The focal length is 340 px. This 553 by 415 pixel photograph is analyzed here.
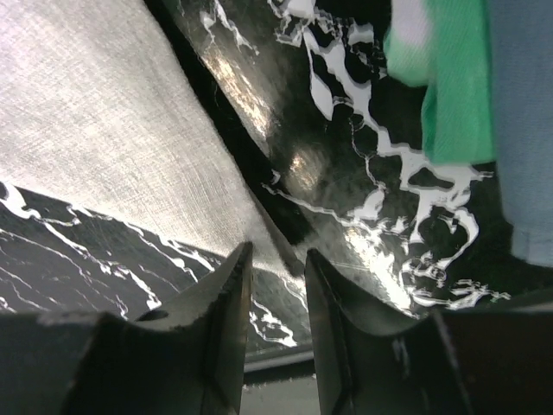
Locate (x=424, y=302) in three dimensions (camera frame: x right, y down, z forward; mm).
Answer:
(79, 50, 184)

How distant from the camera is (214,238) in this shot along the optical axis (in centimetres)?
16.4

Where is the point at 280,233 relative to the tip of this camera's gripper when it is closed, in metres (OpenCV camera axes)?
(0.002, -0.009, 0.017)

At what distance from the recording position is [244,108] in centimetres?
12.7

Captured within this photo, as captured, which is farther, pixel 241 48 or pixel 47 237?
pixel 47 237

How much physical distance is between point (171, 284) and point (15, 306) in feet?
0.508

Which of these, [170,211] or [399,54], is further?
[170,211]

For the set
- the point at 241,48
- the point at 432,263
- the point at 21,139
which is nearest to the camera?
the point at 241,48

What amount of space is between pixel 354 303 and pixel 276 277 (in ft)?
0.351

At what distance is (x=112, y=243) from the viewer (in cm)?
19.2

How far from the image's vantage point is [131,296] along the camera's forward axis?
0.227 metres

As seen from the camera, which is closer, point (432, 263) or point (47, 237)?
point (432, 263)

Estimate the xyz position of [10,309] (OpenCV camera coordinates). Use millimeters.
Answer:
(-216, 78, 268)

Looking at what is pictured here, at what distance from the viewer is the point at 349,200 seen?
0.484 ft

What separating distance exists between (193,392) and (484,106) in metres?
0.092

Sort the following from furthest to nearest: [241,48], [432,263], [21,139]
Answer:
1. [432,263]
2. [21,139]
3. [241,48]

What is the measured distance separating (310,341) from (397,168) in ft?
0.477

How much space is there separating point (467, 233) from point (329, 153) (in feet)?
0.239

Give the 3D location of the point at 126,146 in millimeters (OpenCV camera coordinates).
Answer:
(-63, -26, 138)

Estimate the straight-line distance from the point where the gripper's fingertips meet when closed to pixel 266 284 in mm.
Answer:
52

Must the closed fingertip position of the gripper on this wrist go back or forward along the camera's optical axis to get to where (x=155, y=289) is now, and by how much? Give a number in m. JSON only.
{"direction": "forward", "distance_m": 0.068}

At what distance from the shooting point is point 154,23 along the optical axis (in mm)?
109

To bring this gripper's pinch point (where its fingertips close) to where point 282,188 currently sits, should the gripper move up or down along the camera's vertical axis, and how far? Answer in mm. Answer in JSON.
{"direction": "up", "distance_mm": 29}

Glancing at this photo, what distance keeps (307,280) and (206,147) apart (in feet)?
0.229

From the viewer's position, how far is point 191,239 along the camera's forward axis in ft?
0.545

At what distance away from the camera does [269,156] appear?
0.456 feet

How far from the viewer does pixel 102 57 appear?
0.118 meters
